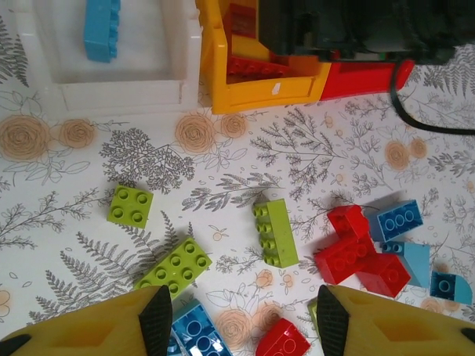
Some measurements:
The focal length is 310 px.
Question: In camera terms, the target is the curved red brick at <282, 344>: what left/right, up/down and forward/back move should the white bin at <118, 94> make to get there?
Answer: 14 centimeters to the right / 22 centimeters down / 4 centimeters forward.

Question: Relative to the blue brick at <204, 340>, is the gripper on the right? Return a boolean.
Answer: True

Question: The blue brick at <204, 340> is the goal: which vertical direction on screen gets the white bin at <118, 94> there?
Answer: Down.

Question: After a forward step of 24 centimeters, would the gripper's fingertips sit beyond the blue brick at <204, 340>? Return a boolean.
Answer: True

